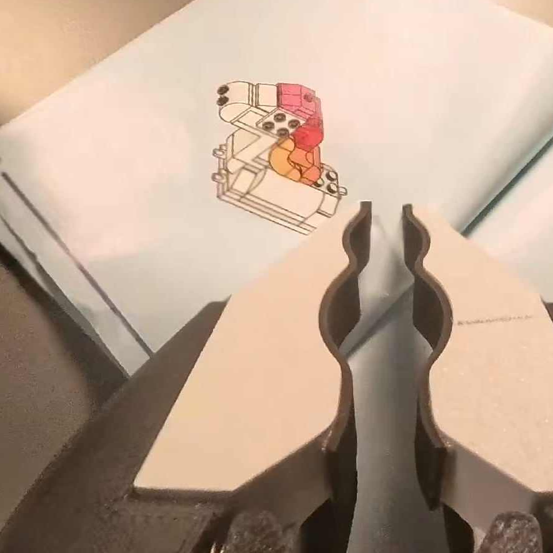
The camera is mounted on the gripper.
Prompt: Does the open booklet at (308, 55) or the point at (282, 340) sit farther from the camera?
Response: open booklet at (308, 55)

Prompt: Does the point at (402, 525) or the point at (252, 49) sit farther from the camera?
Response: point at (252, 49)

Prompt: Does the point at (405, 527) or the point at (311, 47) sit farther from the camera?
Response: point at (311, 47)

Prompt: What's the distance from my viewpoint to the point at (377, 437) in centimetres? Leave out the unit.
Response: 13.5

